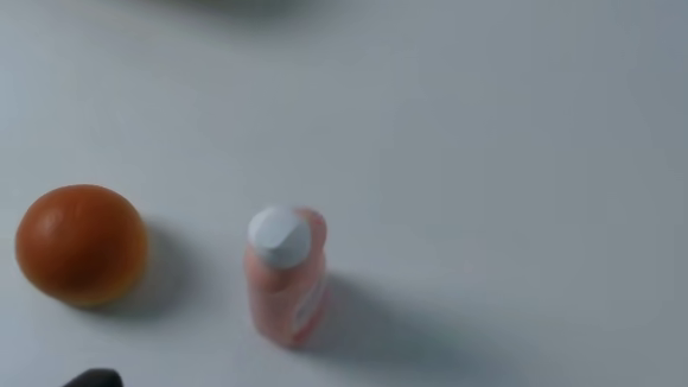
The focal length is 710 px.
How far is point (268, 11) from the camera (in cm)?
50.8
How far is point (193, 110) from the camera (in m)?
0.46
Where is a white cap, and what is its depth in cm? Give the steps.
Position in the image: (278, 232)
Edge pixels: (248, 238), (310, 238)
Size in pixels = 310 - 248 = 62 px
Real size ~ 2.6 cm
Depth = focal length * real size / size in pixels = 710 * 2.6 / 62 = 29.8 cm
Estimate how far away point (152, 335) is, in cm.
39.3
